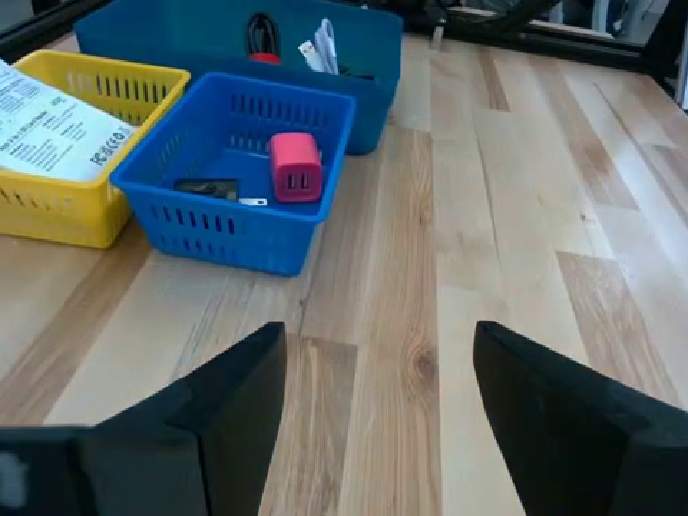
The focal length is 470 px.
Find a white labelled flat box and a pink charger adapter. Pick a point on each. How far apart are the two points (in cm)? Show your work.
White labelled flat box: at (3, 115), depth ≈ 25.6 cm
Pink charger adapter: at (298, 165), depth ≈ 30.6 cm
Gap in the image plane ≈ 16.1 cm
Depth gap = 30.6 - 25.6 = 5.0 cm
Distance = sqrt(gap in the image plane^2 + depth gap^2) = sqrt(16.1^2 + 5.0^2) = 16.9 cm
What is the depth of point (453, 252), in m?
0.315
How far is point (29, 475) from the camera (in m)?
0.035
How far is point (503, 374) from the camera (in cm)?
9.1
